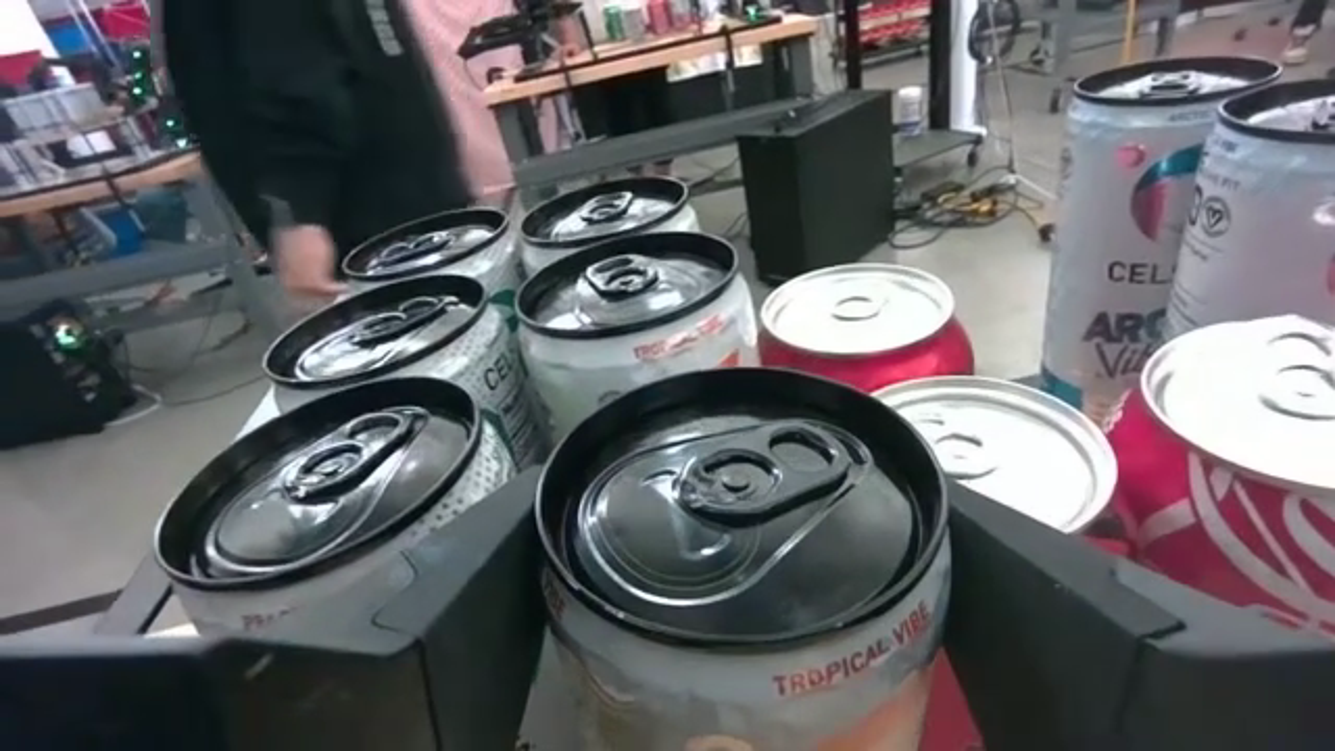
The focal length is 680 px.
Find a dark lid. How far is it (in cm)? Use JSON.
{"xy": [397, 322], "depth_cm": 16.8}
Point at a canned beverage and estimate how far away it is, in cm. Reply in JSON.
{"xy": [1258, 243], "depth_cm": 16.8}
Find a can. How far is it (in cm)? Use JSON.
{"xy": [864, 330], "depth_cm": 18.3}
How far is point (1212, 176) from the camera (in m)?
0.176
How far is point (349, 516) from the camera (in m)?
0.106
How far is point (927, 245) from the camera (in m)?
2.639
